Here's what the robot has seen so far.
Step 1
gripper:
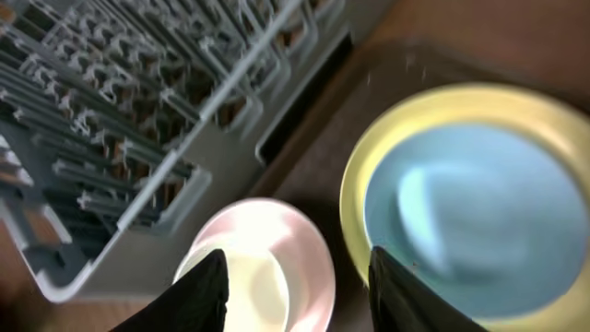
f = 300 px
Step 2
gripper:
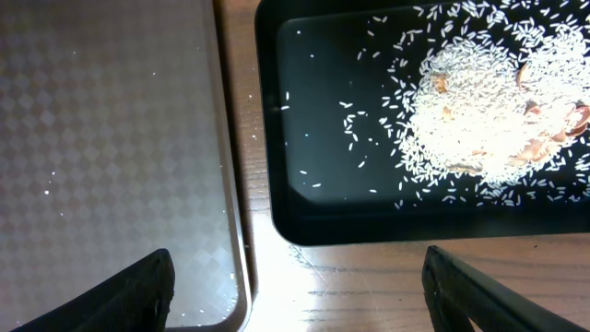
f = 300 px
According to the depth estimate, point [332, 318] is 0.274 m from the camera.
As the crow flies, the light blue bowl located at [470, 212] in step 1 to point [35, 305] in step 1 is 0.444 m.
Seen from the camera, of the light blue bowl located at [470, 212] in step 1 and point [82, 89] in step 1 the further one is point [82, 89] in step 1.
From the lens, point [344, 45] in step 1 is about 0.285 m away.
